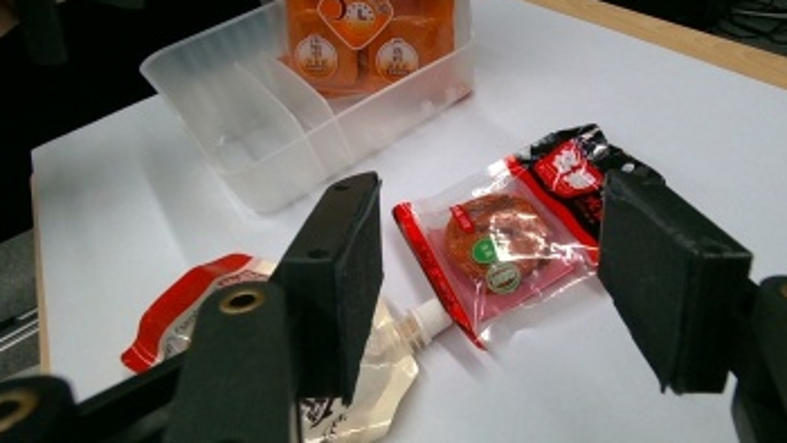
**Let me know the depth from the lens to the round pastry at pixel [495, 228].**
The depth is 284 millimetres.

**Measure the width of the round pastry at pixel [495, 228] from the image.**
About 56 millimetres, judging by the image.

